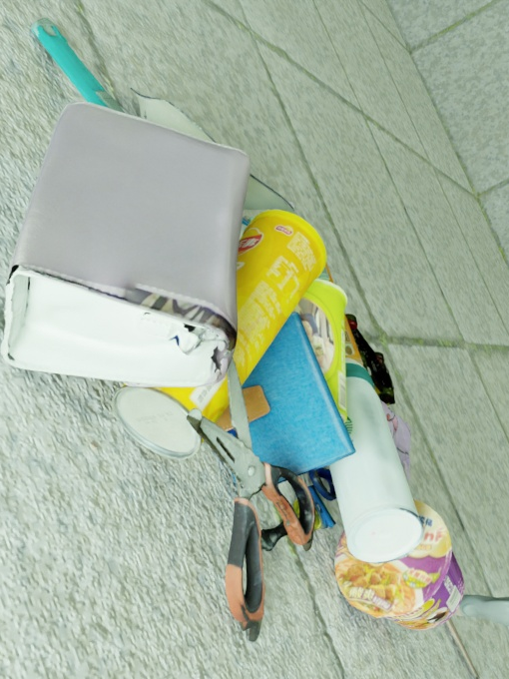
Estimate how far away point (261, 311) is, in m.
0.649
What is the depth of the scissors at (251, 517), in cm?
66.2
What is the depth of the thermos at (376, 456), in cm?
85.9
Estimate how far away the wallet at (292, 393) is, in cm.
75.7
